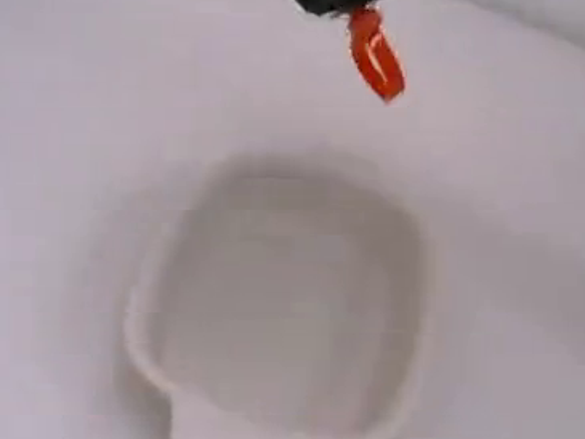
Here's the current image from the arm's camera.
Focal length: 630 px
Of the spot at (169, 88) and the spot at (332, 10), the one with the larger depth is the spot at (169, 88).
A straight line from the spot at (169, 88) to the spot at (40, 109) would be 4in long.
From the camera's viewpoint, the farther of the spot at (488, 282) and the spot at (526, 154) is the spot at (526, 154).
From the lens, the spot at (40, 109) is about 18in away.
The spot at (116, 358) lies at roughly 12in from the camera.
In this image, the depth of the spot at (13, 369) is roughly 12in.
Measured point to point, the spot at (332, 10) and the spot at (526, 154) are 17in apart.
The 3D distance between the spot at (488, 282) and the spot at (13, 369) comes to 12in.
